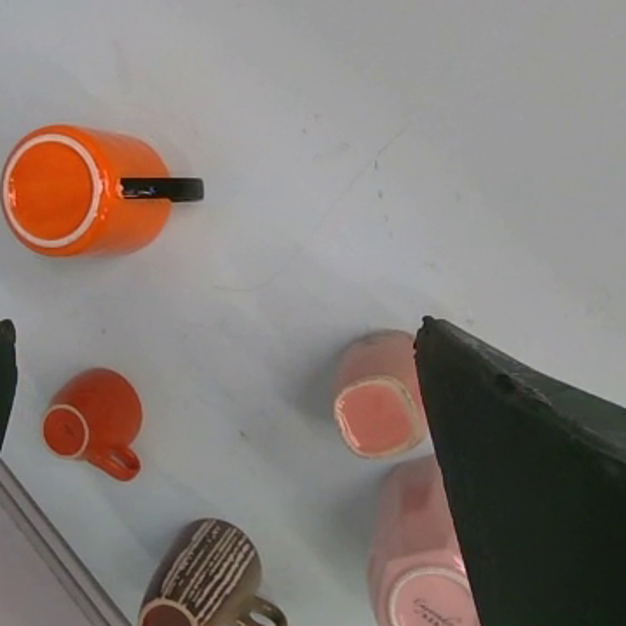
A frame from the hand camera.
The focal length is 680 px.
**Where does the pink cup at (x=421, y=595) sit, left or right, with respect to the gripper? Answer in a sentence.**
The side of the gripper that the pink cup at (x=421, y=595) is on is the right.

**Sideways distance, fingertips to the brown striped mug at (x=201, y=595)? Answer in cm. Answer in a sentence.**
The left/right gap between the gripper fingers and the brown striped mug at (x=201, y=595) measures 1.2 cm left.

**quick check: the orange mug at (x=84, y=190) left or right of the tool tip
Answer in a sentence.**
With the gripper as reference, the orange mug at (x=84, y=190) sits to the left.

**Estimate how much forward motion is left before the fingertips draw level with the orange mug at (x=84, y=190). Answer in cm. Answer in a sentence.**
Looking down the gripper's axis, the fingertips are behind the orange mug at (x=84, y=190) by 21.1 cm.

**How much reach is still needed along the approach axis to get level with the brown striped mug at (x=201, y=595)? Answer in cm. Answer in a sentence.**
Only counting the approach direction, the brown striped mug at (x=201, y=595) is forward of the fingertip plane by 2.0 cm.

